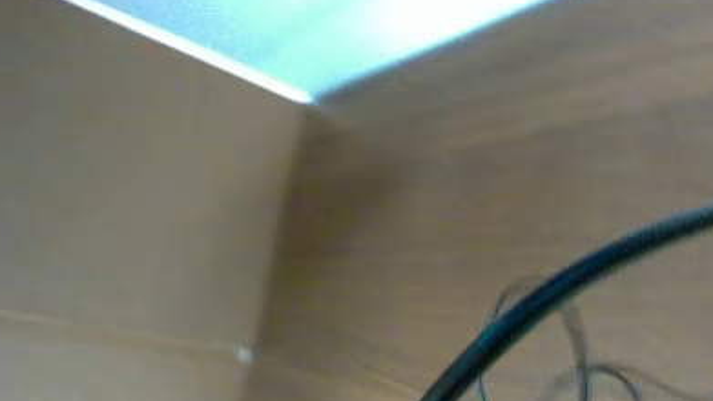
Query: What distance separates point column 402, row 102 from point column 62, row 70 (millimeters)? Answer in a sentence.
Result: Point column 402, row 102 and point column 62, row 70 sit about 442 mm from each other.
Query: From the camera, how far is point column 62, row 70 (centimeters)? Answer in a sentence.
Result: Along the camera's viewing axis, point column 62, row 70 is 81.0 cm out.
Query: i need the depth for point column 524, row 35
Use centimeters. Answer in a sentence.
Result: Looking through the camera, point column 524, row 35 is about 62.6 cm away.
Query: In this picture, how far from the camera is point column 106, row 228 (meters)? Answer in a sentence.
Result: Point column 106, row 228 lies at roughly 0.814 m from the camera.
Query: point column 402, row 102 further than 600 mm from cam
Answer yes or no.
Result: yes
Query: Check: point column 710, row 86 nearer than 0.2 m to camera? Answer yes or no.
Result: no
